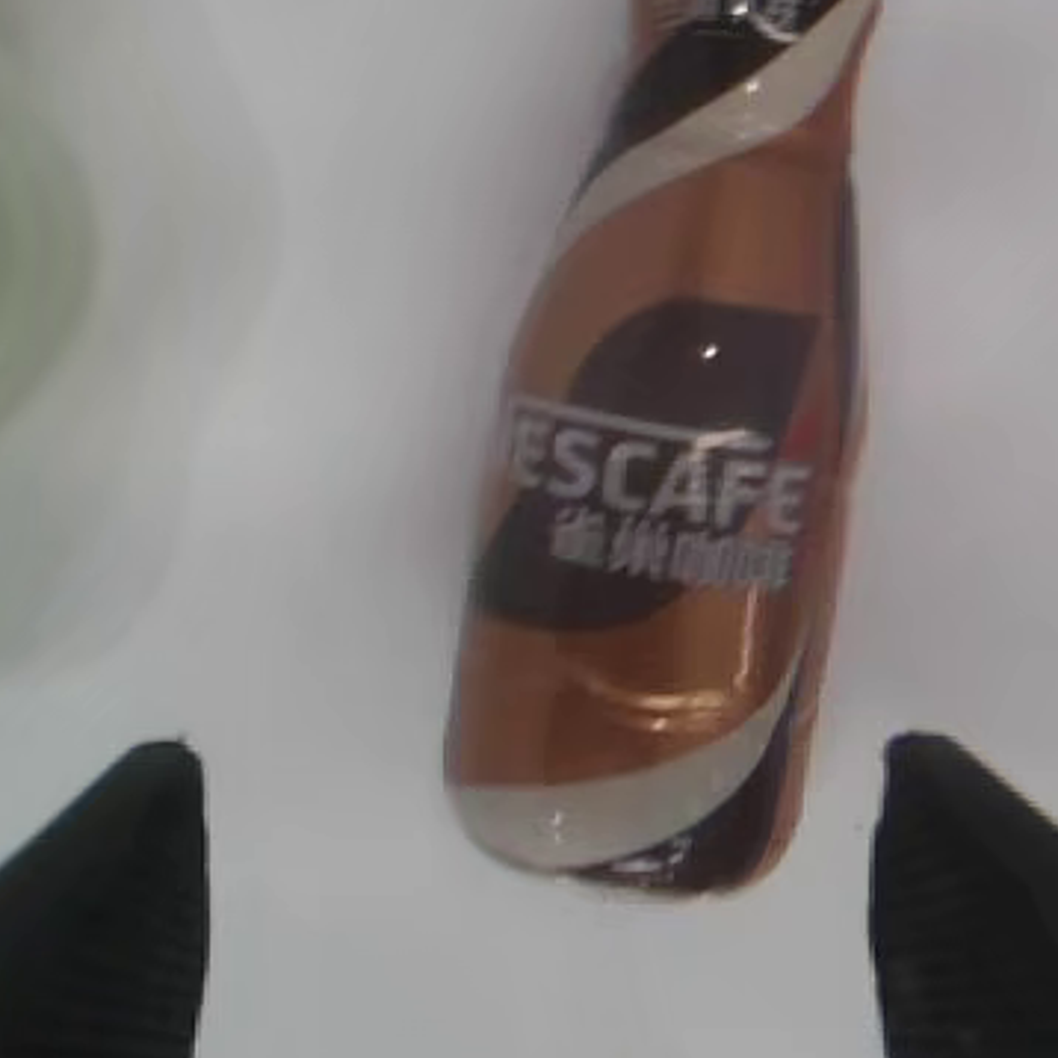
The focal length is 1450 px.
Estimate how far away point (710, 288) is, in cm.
20.5
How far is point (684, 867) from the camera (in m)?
0.21
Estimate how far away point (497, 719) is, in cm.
21.5
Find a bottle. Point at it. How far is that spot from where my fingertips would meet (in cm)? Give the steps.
Where the fingertips would meet: at (537, 843), depth ≈ 12.0 cm
Bottle: at (681, 391), depth ≈ 20.3 cm
Ahead = object depth − fingertip depth = 20.3 − 12.0 = 8.3 cm
Right of the fingertips ≈ 2.2 cm
Down from the fingertips ≈ -4.1 cm
Distance = √(ahead² + right² + down²) = √(8.3² + 2.2² + (-4.1)²) = 9.5 cm
